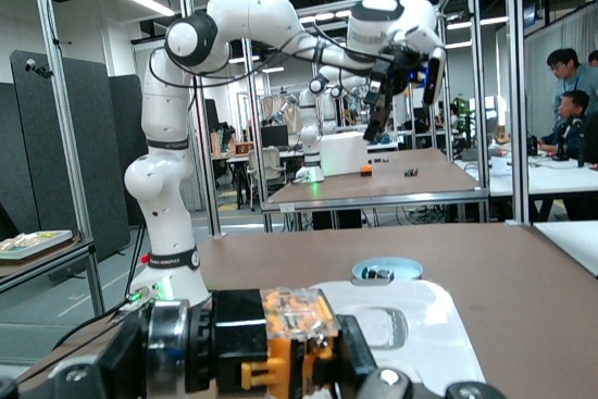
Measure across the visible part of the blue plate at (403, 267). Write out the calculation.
True size: about 18.5 cm
Opposite edges: (352, 268), (422, 268)
Apparent size = 422 - 352 = 70 px
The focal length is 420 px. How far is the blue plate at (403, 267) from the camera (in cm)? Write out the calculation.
Depth = focal length * true size / apparent size = 420 * 18.5 / 70 = 111.0 cm
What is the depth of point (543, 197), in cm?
207.0
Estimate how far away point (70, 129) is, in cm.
193.0
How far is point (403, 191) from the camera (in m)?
2.25
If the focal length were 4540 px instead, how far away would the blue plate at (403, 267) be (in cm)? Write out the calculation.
Depth = focal length * true size / apparent size = 4540 * 18.5 / 70 = 1199.9 cm
